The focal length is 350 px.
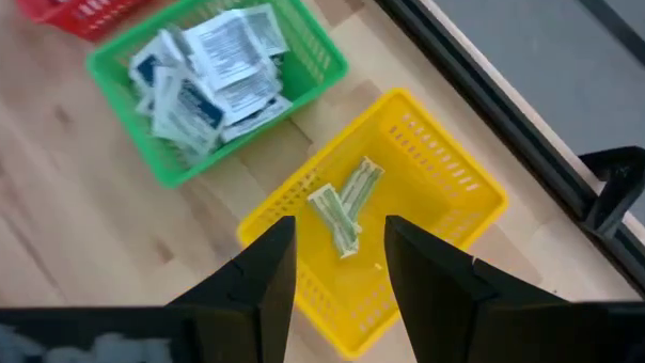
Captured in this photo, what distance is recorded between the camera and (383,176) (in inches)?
11.40

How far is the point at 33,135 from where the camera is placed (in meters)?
0.280

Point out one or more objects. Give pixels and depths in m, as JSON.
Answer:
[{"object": "yellow basket", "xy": [403, 200], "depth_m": 0.288}]

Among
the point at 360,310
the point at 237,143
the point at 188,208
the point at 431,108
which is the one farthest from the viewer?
the point at 431,108

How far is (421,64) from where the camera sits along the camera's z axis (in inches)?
12.05

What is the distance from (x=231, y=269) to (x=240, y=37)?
21.1cm

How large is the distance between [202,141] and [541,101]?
4.247 feet

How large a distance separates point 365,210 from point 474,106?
130 mm

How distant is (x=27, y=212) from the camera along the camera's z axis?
272 millimetres

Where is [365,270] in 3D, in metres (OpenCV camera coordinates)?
(0.034, 0.071, 0.278)

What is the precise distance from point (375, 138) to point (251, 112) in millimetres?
106

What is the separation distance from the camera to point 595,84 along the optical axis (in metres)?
1.218

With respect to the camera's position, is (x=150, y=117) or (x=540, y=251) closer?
(x=150, y=117)

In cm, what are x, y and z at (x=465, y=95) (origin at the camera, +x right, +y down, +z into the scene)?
(12.2, -7.4, 29.8)

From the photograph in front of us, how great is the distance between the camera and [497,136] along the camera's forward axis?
0.300 m

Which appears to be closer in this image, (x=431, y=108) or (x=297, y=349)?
(x=297, y=349)

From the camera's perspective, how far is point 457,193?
27.0 cm

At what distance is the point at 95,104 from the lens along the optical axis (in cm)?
28.6
